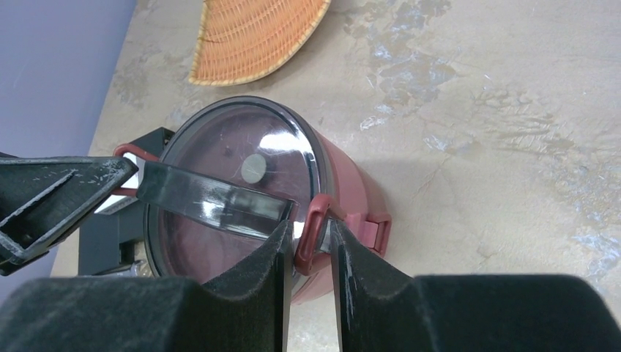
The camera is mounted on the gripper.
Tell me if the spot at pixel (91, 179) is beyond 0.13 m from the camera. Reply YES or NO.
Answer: YES.
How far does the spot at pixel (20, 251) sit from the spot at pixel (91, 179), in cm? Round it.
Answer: 6
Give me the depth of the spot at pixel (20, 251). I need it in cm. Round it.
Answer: 19
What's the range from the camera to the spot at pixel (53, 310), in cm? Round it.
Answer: 3
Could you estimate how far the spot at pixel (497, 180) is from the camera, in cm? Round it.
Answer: 30
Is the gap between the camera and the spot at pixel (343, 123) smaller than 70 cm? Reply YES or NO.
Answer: YES.
